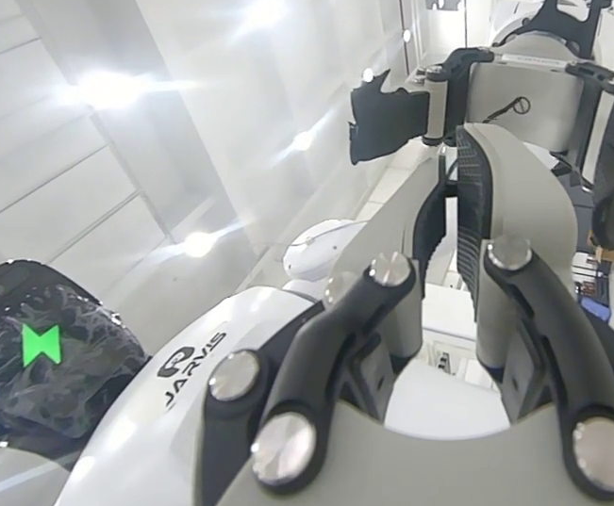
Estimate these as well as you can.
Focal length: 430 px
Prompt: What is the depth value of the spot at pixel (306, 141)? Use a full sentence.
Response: Relative to the camera, the spot at pixel (306, 141) sits at a depth of 19.8 feet.

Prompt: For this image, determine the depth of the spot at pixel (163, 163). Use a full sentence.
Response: The spot at pixel (163, 163) lies at roughly 14.9 feet from the camera.

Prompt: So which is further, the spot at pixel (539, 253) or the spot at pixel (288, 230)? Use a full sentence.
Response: Of the spot at pixel (539, 253) and the spot at pixel (288, 230), the one sitting further away is the spot at pixel (288, 230).

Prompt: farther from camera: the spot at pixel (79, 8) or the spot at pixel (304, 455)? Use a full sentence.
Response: For the spot at pixel (79, 8) versus the spot at pixel (304, 455), the deeper object is the spot at pixel (79, 8).

